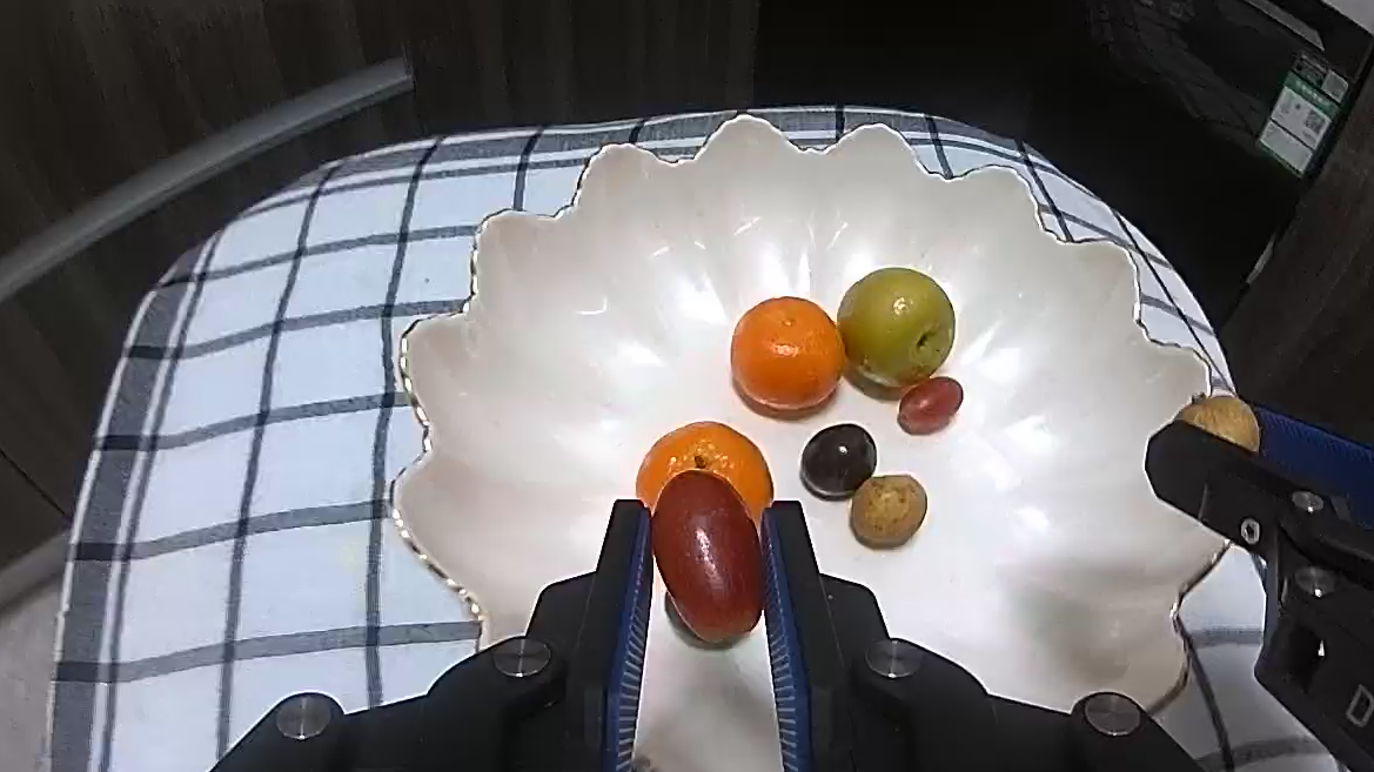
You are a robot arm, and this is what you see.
### Say which is more distant from the camera: the tangerine located at [716, 449] or the green fruit located at [892, 316].
the green fruit

### Where along the depth axis is the bowl located at [1050, 570], counting from the camera?
Somewhere near 9 inches.

### For a two-finger grasp, how wide is the green fruit located at [892, 316]?
Just about 2 inches.

